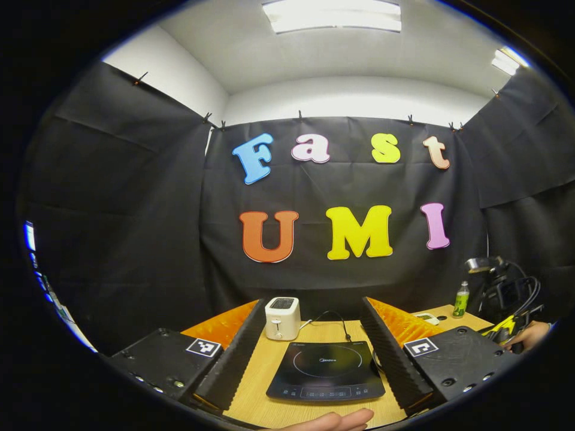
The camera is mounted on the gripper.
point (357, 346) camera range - 0.46 metres.
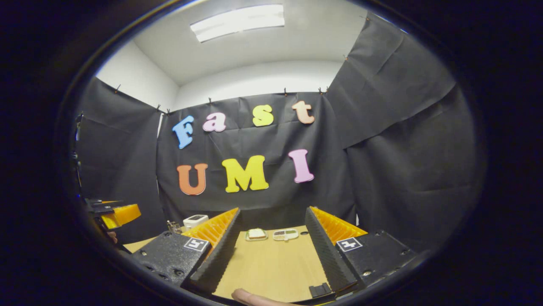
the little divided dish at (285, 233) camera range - 0.75 metres.
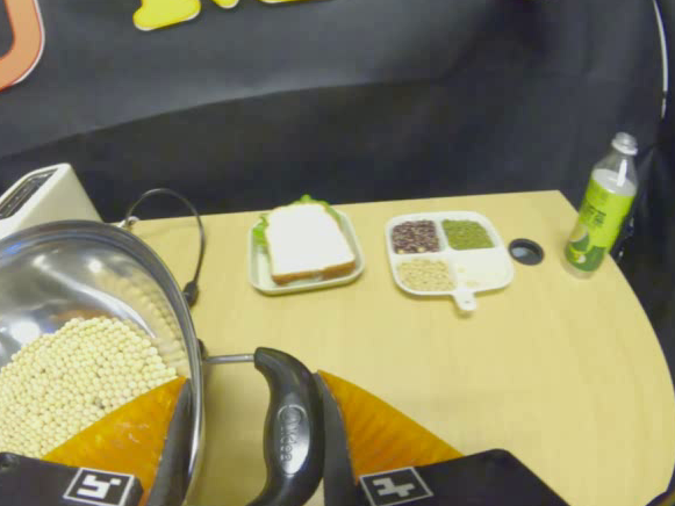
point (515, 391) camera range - 0.34 metres.
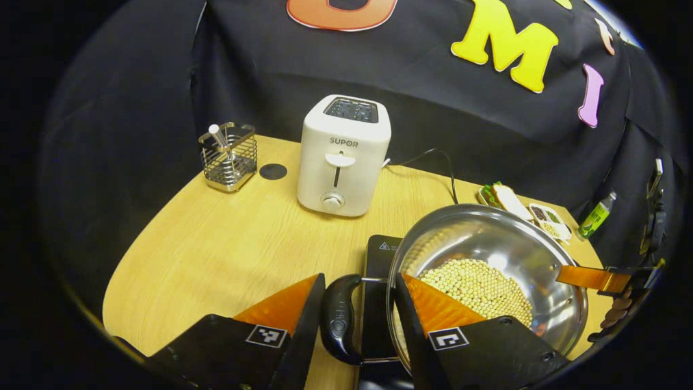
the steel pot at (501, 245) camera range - 0.22 metres.
